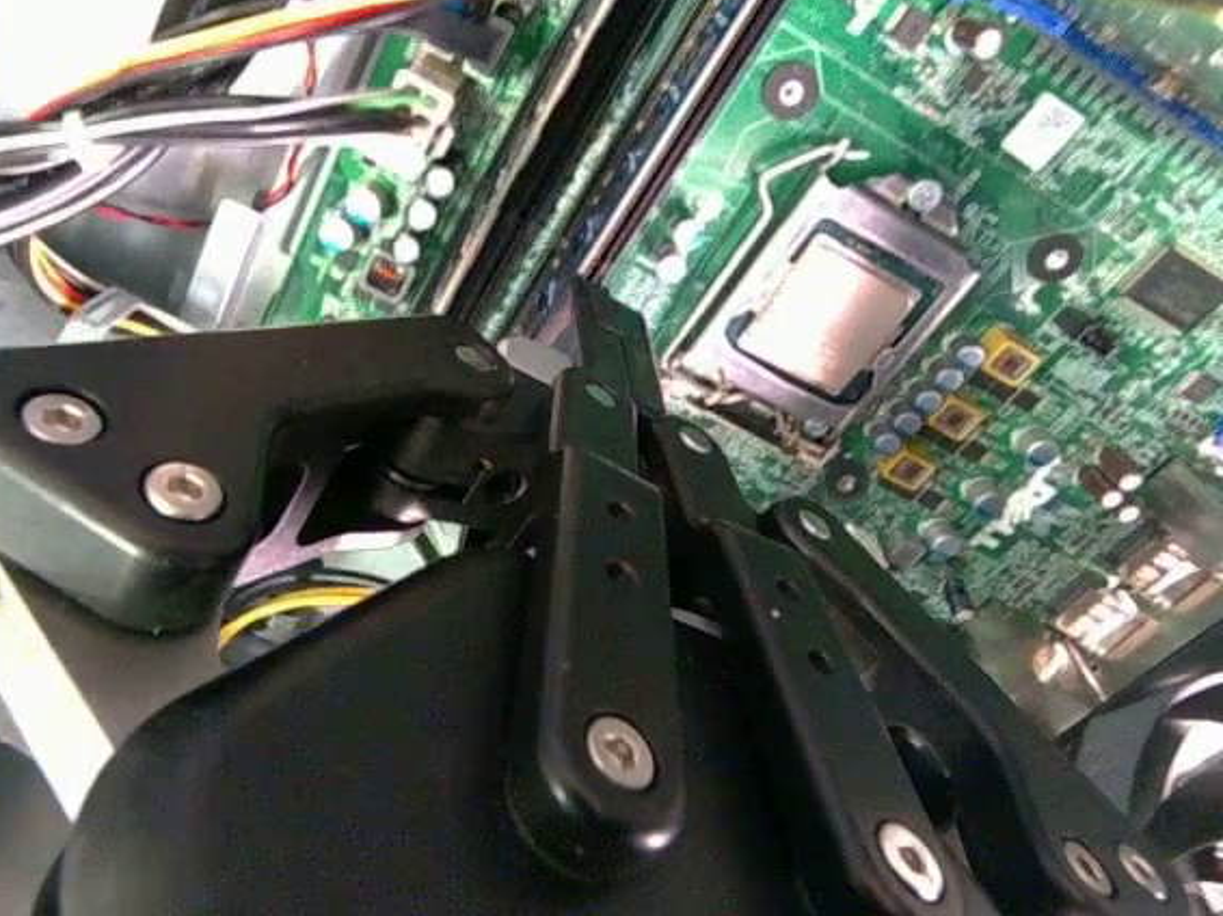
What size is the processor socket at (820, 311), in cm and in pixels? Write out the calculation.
Real size ≈ 6.4 cm
Endpoints: (730, 417), (906, 212)
Size in the image = √((906 - 730)² + (417 - 212)²) = 270 px
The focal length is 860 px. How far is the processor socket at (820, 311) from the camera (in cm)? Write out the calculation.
Distance from the camera = focal length · real size / size in the image = 860 · 6.4 / 270 = 20.4 cm
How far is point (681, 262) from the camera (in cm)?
20.1
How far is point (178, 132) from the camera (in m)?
0.14
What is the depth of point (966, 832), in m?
0.09
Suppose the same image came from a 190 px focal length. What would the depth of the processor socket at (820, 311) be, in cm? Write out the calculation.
Distance from the camera = focal length · real size / size in the image = 190 · 6.4 / 270 = 4.5 cm
